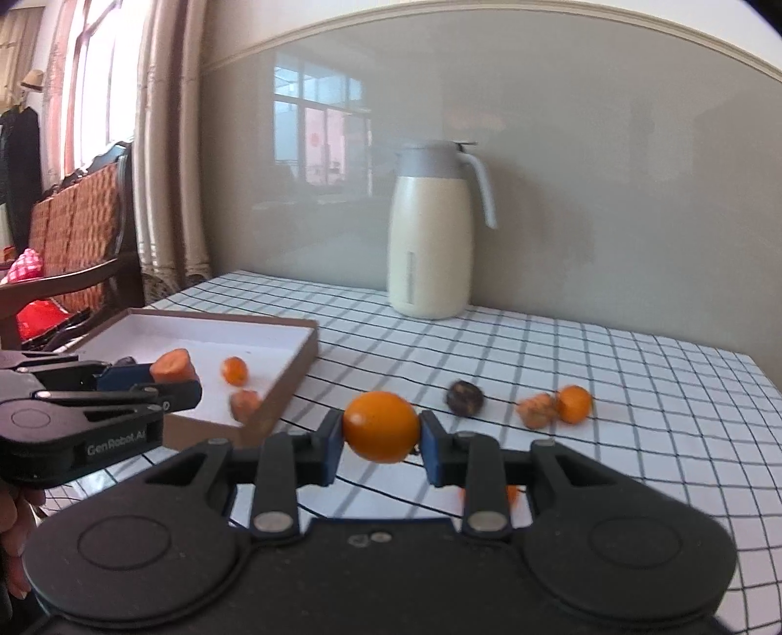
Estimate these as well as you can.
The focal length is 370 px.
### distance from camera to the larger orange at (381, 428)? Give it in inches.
approx. 5.0 in

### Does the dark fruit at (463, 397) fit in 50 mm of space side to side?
yes

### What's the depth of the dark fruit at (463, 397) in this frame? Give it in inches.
approx. 13.2 in

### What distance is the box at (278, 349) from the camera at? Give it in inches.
approx. 18.0 in

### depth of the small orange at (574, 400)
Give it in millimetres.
approx. 311 mm

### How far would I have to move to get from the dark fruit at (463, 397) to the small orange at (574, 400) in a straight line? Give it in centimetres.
approx. 11.1 cm

